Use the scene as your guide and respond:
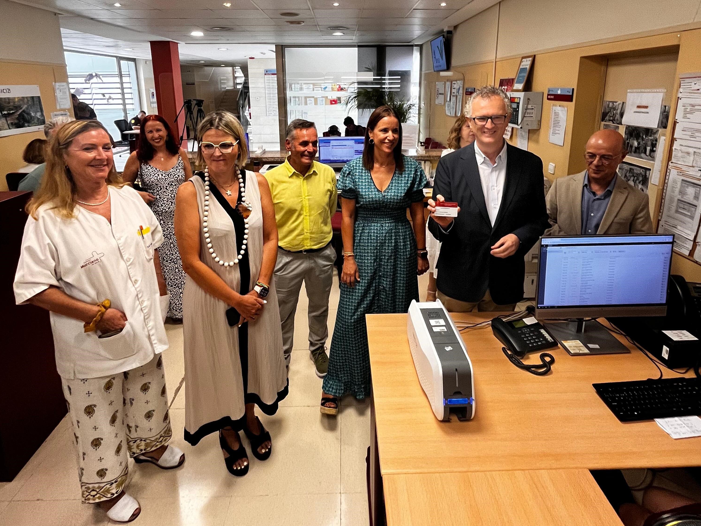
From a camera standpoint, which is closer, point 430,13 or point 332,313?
point 332,313

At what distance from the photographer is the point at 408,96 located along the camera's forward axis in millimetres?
9469

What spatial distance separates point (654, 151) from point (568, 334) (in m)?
1.44

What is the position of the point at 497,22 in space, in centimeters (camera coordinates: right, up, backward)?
(154, 251, -509)

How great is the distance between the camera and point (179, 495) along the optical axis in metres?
2.23

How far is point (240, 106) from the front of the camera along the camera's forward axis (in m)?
11.8

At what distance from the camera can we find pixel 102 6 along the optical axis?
5.42m

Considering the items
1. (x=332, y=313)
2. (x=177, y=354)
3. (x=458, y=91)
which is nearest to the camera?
(x=177, y=354)

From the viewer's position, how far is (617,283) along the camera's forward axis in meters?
1.88

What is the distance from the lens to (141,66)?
1519 cm

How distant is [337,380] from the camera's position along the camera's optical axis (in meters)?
2.77

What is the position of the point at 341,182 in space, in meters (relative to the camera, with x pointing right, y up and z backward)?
(-0.05, 0.41, -2.48)

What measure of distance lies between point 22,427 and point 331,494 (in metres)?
1.58

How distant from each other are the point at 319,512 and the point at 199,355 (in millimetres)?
865

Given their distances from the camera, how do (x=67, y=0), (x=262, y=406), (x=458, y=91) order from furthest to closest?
(x=458, y=91)
(x=67, y=0)
(x=262, y=406)

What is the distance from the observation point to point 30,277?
1.70 meters

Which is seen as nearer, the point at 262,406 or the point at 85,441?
the point at 85,441

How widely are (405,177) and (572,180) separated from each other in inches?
38.1

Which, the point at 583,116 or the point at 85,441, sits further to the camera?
the point at 583,116

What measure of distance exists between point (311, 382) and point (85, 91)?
1284 centimetres

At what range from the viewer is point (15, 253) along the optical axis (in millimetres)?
2405

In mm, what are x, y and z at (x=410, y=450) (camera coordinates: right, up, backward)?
(172, -535, -1390)

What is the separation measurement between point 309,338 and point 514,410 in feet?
5.96
